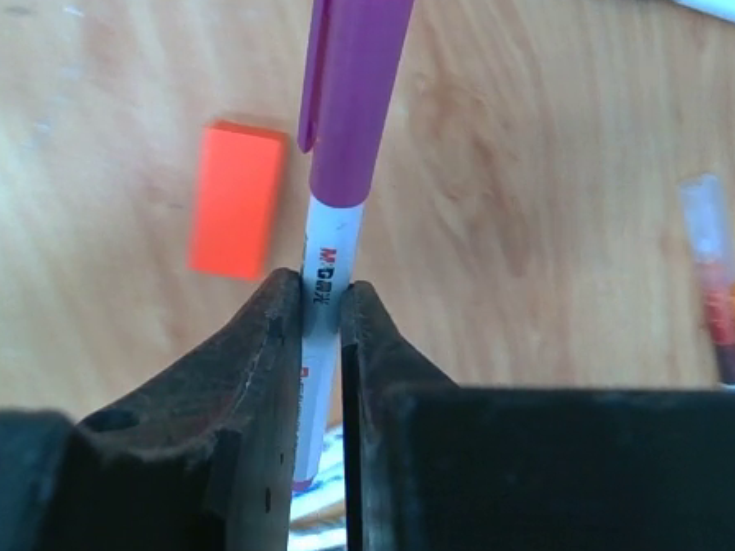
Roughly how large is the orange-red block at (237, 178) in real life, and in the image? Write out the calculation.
Real size ≈ 5.1 cm
Edge pixels: (221, 274), (247, 126)
Size in pixels = √((247 − 221)² + (274 − 126)²) = 150 px
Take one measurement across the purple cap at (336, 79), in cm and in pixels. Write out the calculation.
Real size ≈ 1.4 cm
Edge pixels: (305, 72), (391, 92)
Size in pixels = √((391 − 305)² + (92 − 72)²) = 88 px
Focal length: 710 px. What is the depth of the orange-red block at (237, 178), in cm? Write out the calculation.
Depth = focal length × real size ÷ size in pixels = 710 × 5.1 ÷ 150 = 24.1 cm
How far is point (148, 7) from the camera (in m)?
0.224
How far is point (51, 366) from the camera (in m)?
0.261
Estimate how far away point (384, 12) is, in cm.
9.9
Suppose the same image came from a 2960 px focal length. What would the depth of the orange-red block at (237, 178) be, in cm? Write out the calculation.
Depth = focal length × real size ÷ size in pixels = 2960 × 5.1 ÷ 150 = 100.6 cm
